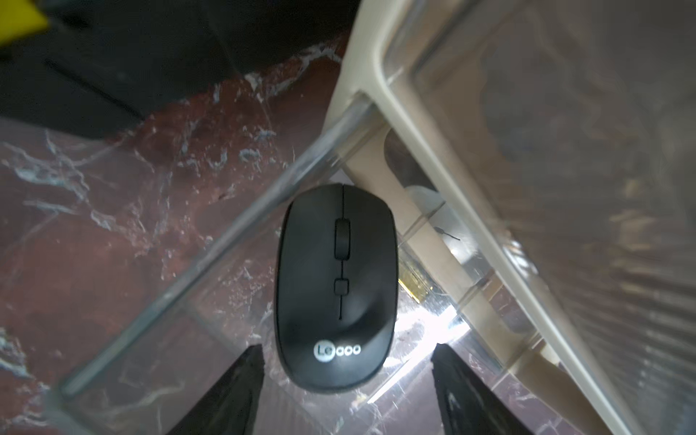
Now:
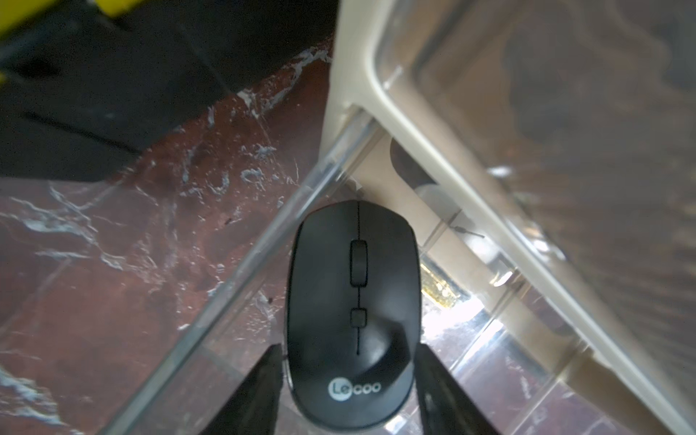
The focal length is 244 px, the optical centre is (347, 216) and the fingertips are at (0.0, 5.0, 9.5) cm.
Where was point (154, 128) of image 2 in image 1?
[160, 96]
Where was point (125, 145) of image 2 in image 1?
[130, 107]
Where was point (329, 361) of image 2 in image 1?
[314, 325]
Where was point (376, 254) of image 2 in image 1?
[359, 233]
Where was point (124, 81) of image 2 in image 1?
[143, 45]
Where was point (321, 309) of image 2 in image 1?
[308, 278]
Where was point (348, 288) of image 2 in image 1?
[332, 260]
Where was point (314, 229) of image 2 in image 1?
[302, 208]
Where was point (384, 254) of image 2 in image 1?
[366, 233]
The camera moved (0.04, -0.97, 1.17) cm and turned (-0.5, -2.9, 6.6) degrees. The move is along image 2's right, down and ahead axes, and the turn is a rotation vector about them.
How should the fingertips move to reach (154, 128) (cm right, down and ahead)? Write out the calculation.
Same point in image 1: (160, 96)
Lens distortion: small, but non-square pixels can throw off triangulation
Estimated depth ~ 16.6 cm
Right of the camera ~ -13.2 cm
Down from the camera ~ -5.6 cm
From the fingertips = (right, down, depth) - fingertips = (-13.2, -5.6, 16.6) - (0.0, 5.0, 9.5) = (-13.2, -10.6, 7.1) cm
Between the fingers? no
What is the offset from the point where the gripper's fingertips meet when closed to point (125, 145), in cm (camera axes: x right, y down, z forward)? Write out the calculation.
Same point in image 1: (130, 107)
Lens distortion: small
Without the rotation = (130, 107) rotated by (0.5, 2.9, -6.6) degrees = (140, 133)
Disparity in x = 140 - 125 = 15 px
Pixels from centre = 140 - 347 = -207 px
Depth = (focal length * move right - pixels from centre * move ahead) / disparity = (244 * 0.04 - (-207) * 1.17) / 15 = (9.76 - (-242.19)) / 15 = 251.95 / 15 = 16.8 cm
Right of the camera ~ -15.3 cm
Down from the camera ~ -4.6 cm
From the fingertips = (right, down, depth) - fingertips = (-15.3, -4.6, 16.8) - (0.0, 5.0, 9.5) = (-15.3, -9.6, 7.3) cm
Between the fingers? no
